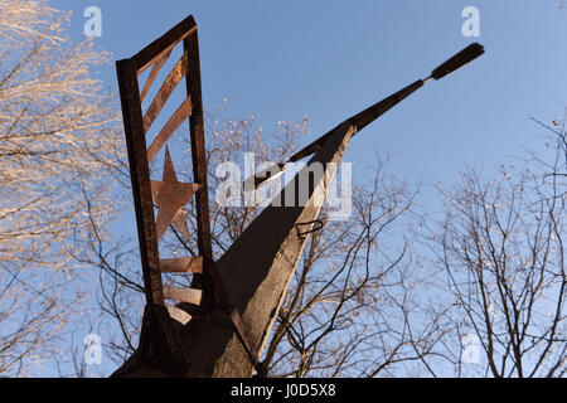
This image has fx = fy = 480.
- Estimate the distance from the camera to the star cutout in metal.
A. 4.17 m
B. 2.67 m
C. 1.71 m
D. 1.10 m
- B
